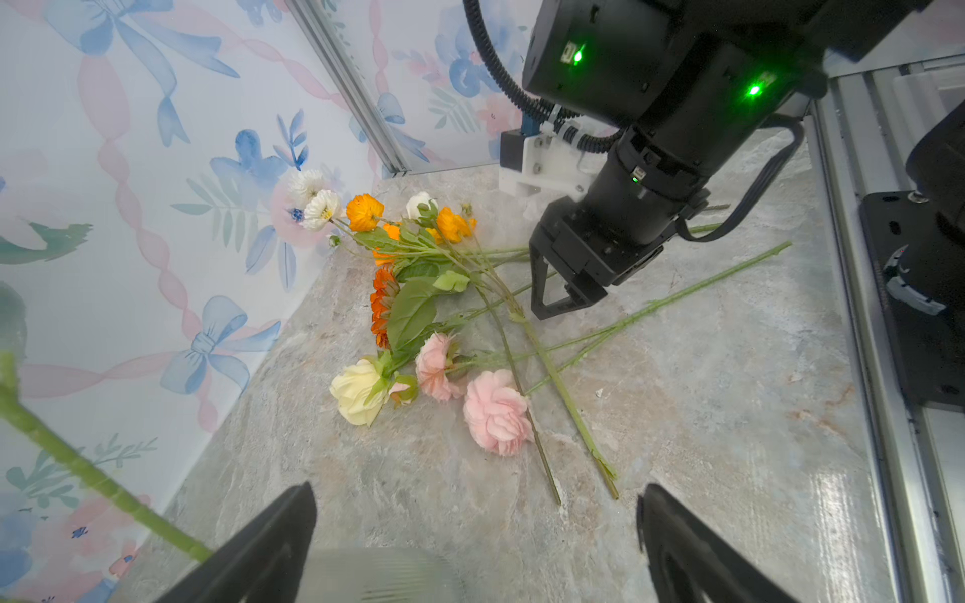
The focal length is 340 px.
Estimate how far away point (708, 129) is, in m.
0.168
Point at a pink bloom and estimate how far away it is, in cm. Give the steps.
Location: (494, 409)
Edges: (465, 419), (527, 408)
Size in pixels = √((527 − 465)² + (419 − 408)²) = 63 px
Real size ≈ 5.7 cm
Distance from the camera = focal length × real size / size in pixels = 340 × 5.7 / 63 = 30.8 cm
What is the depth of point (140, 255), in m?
0.446
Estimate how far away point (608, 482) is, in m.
0.286
